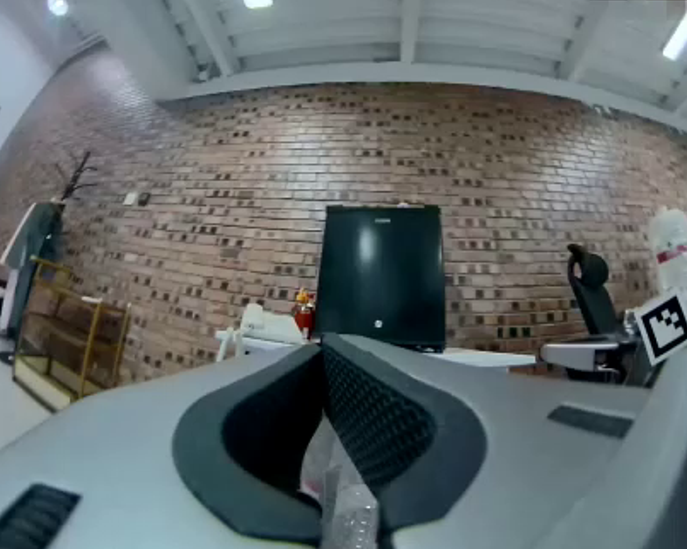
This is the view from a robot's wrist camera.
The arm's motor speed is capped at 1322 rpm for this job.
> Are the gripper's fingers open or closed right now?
They look closed, or nearly so
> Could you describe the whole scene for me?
The view looks past a gripper with dark, textured fingers into a room with a brick wall and a white beamed ceiling. A dark boxy appliance stands near the middle, with a small red and gold figure beside it. There is a gold-framed rack and a coat stand on the left, and an office chair with a headrest on the right.
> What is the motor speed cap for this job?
1322 rpm
> From the camera, how far is the spot at (367, 26) (meters)? Return JSON.
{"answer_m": 1.43}
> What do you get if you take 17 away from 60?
Taking 17 away from 60 leaves 43.
> The spot at (198, 215) is less than 3 m from camera, true? Return JSON.
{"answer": true}
> Is it the spot at (212, 178) or the spot at (266, 329) that's closer to the camera? Return JSON.
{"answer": "spot at (266, 329)"}
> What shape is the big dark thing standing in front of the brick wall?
Rectangular, like a box
